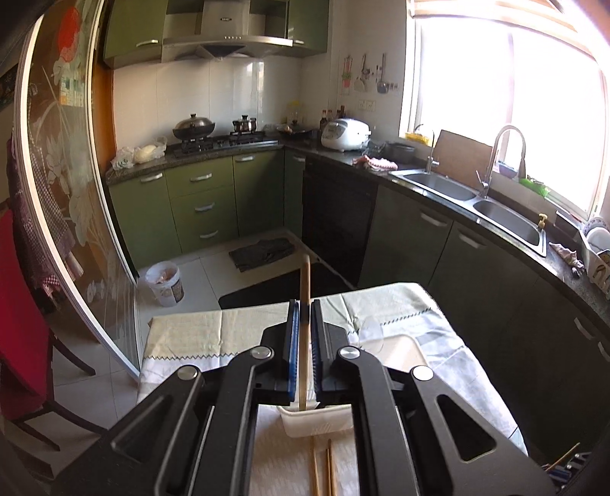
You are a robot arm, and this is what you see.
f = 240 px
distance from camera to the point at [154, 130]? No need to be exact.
5 feet
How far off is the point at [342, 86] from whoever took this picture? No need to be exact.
5 feet
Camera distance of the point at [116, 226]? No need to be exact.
4 feet
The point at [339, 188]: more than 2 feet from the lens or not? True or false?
true
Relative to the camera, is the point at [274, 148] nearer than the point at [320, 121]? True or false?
true
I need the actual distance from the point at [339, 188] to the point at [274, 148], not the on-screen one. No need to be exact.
2 feet
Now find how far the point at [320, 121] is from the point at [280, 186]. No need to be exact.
2 feet
